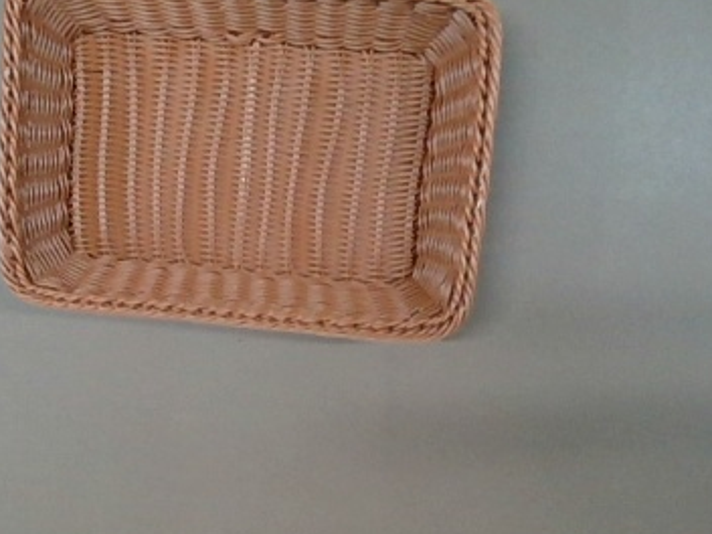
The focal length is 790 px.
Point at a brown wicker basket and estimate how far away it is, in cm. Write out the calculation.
Location: (247, 146)
Opposite edges: (2, 127), (487, 167)
Span in the image = √((487 - 2)² + (167 - 127)²) = 487 px
True span ≈ 34.4 cm
Depth = focal length · true span / span in the image = 790 · 34.4 / 487 = 55.8 cm
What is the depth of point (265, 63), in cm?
59.4
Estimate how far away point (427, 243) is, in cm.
59.7
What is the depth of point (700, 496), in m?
0.631
